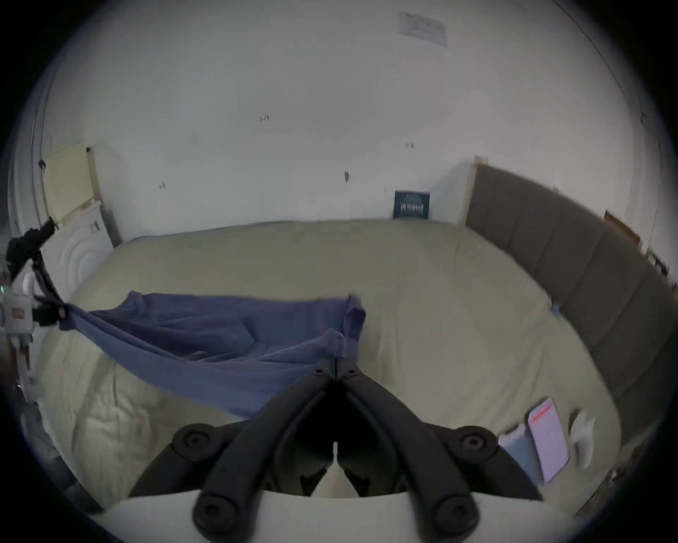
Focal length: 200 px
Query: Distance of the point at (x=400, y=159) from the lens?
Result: About 0.778 m.
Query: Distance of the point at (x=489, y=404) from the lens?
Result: About 0.204 m.
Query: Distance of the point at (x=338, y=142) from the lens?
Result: About 0.730 m.
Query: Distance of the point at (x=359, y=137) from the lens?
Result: About 0.718 m.
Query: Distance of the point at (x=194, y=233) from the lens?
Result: About 0.787 m.
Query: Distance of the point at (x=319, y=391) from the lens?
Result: About 0.077 m.
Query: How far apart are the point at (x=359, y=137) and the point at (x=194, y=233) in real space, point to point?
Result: I'd say 0.865 m.
